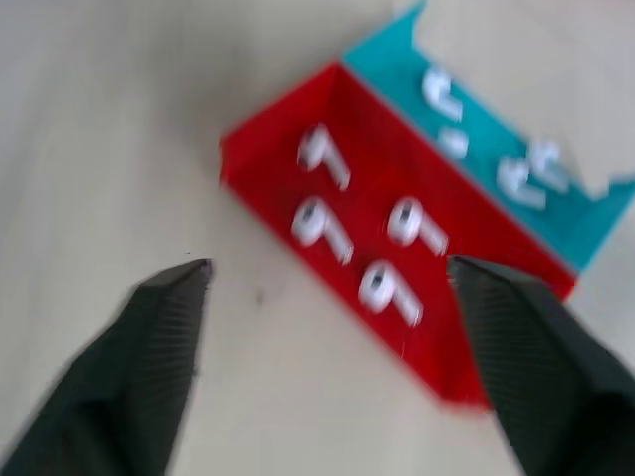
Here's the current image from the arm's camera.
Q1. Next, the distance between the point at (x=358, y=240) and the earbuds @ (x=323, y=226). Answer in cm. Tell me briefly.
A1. The estimated distance from the earbuds @ (x=323, y=226) to the point at (x=358, y=240) is 2.0 cm.

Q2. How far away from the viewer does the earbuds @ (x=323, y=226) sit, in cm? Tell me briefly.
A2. The distance between the lens and the earbuds @ (x=323, y=226) is 20.7 cm.

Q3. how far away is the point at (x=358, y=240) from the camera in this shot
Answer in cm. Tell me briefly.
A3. The point at (x=358, y=240) has a depth from the camera of 21.1 cm.

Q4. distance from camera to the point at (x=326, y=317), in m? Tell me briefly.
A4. From where the picture was taken, the point at (x=326, y=317) is about 0.194 m away.

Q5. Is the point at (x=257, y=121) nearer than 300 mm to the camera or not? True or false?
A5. True.

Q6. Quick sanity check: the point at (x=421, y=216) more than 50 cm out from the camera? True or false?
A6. False.

